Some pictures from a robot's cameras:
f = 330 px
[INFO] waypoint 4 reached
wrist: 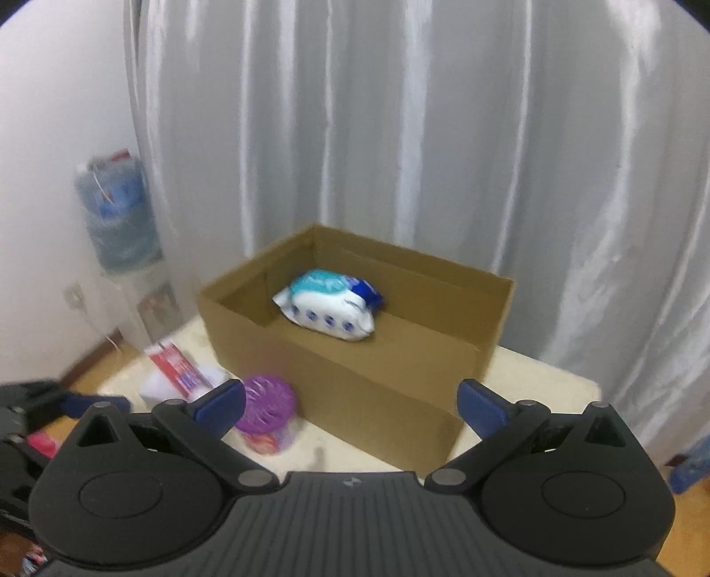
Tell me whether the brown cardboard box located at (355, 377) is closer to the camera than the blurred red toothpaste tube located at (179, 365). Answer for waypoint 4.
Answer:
yes
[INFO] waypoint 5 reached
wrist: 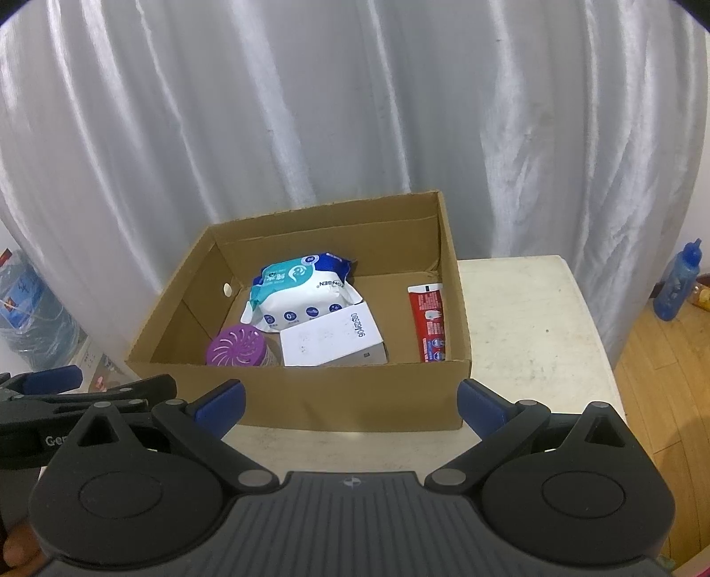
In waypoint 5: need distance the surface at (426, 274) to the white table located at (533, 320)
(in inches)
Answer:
5.6
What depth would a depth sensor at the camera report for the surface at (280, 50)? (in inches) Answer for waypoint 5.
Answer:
13.3
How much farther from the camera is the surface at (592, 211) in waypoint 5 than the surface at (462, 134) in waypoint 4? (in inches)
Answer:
3.0
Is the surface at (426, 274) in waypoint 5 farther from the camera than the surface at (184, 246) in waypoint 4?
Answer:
no
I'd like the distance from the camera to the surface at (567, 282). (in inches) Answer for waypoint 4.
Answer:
16.9
